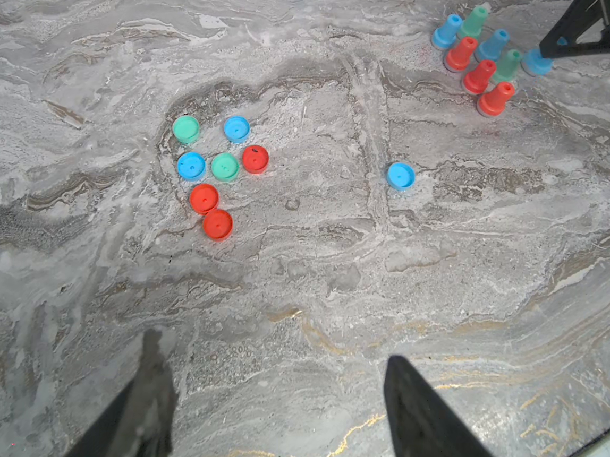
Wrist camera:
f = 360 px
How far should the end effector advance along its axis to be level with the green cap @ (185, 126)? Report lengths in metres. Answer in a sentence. The axial distance from the jaws to the green cap @ (185, 126) is 0.277m.
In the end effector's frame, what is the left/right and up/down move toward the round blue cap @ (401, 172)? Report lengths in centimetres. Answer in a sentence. The sideways and vertical offset from the gripper's axis to the round blue cap @ (401, 172) is 12.2cm to the right and 7.0cm down.
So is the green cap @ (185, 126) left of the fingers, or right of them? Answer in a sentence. To line up with the green cap @ (185, 126), the gripper must shift left.
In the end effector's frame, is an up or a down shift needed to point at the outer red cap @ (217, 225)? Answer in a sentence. In the gripper's frame, pointing straight at the outer red cap @ (217, 225) requires the gripper to move down.
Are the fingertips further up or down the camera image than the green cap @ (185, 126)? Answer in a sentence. The fingertips are further down in the camera image.
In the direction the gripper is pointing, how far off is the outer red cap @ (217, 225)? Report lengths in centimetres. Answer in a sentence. Along the gripper's pointing direction, the outer red cap @ (217, 225) lies ahead of the fingertips by 20.3cm.
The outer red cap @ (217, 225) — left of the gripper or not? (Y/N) Y
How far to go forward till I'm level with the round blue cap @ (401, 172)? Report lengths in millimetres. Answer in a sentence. Only counting the approach direction, the round blue cap @ (401, 172) is forward of the fingertip plane by 255mm.
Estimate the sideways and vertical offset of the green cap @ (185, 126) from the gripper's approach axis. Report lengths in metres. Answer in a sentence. The alignment correction needed for the green cap @ (185, 126) in the gripper's own frame is 0.092m to the left and 0.032m down.
